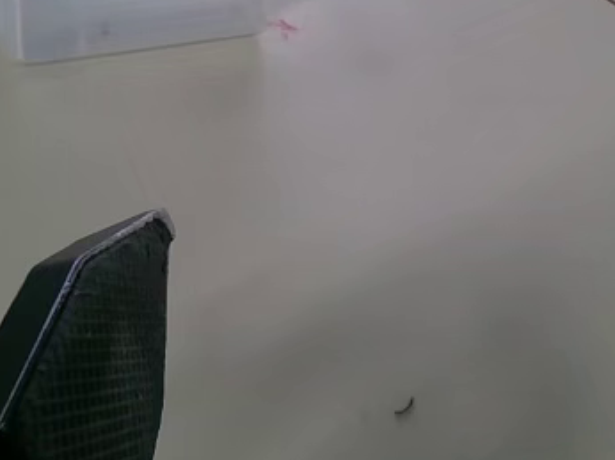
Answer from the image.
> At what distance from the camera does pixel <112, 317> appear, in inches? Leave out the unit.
3.2
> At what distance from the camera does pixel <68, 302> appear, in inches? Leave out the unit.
2.9
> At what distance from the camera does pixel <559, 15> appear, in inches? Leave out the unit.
10.2
